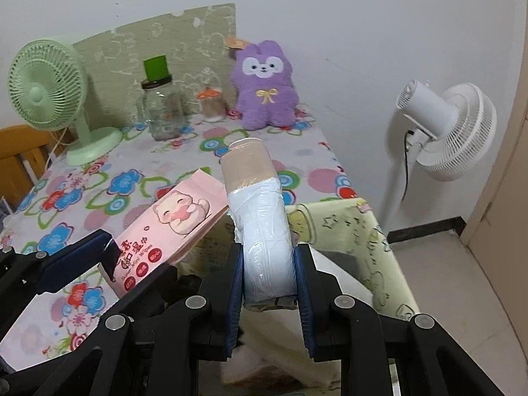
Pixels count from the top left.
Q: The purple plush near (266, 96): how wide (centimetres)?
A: 12.1 centimetres
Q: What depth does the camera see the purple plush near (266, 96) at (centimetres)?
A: 53.4 centimetres
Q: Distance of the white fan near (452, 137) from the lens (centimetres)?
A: 52.7 centimetres
